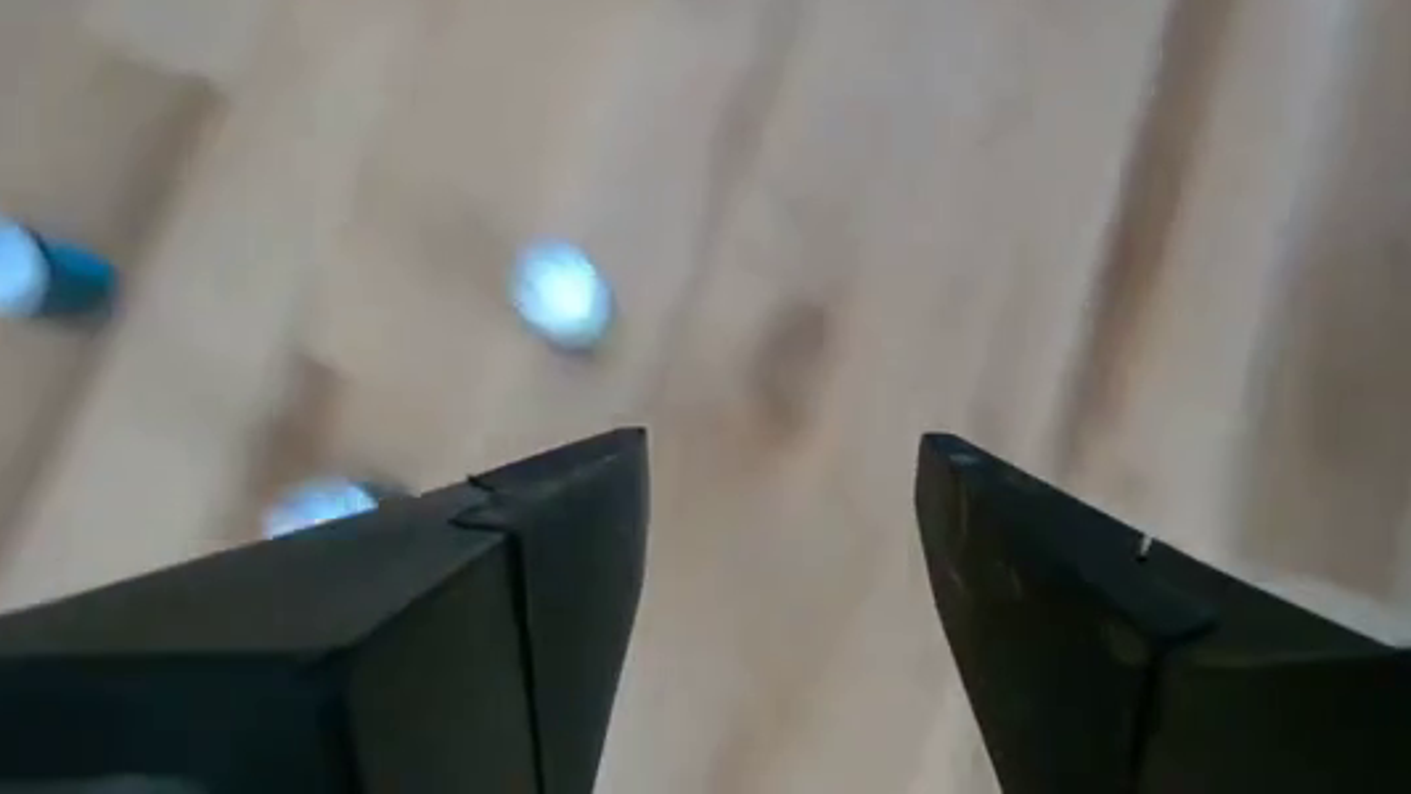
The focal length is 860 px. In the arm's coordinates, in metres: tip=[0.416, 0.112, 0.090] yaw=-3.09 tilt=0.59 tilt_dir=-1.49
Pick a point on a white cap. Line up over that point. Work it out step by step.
White cap: at (559, 292)
Going straight down, the gripper lands at: (765, 494)
Gap right in the image ≈ -0.041 m
Gap up in the image ≈ 0.038 m
Image right, in the arm's axes = (cos(yaw), sin(yaw)) = (cos(-3.09), sin(-3.09)) = (-0.999, -0.052)
Image up, in the arm's axes = (-sin(yaw), cos(yaw)) = (0.052, -0.999)
Move = gap right × image right + gap up × image up = -0.041 × (-0.999, -0.052) + 0.038 × (0.052, -0.999) = (0.043, -0.036) m
New position = tip + move = (0.416, 0.112) + (0.043, -0.036) = (0.459, 0.076) m
Distance to move = √(0.043² + (-0.036)²) = 0.056 m
Lined up before moving (within 0.02 m)? 0.056 ≥ 0.02, so no
